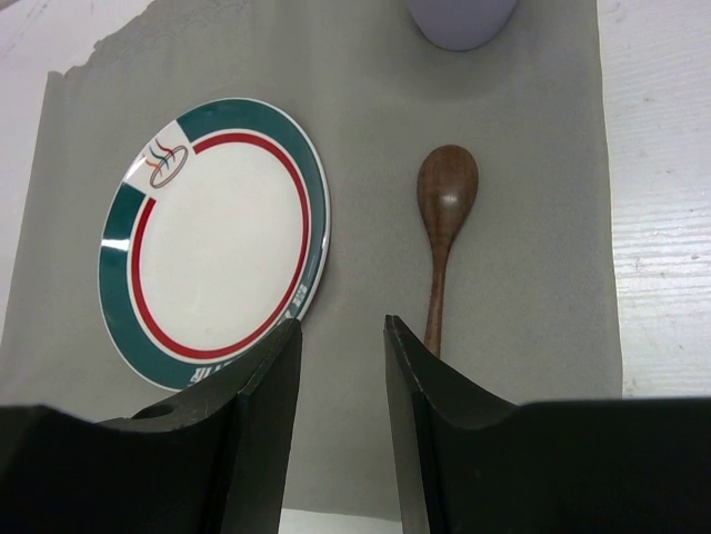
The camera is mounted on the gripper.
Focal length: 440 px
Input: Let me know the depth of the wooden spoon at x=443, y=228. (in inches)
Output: about 9.1 inches
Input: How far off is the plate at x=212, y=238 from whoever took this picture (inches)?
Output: about 12.2 inches
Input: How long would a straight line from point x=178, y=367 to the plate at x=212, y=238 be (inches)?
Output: about 3.6 inches
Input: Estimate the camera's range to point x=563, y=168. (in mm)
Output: about 218 millimetres
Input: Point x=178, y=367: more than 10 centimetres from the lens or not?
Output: yes
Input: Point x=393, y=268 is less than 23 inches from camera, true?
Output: yes
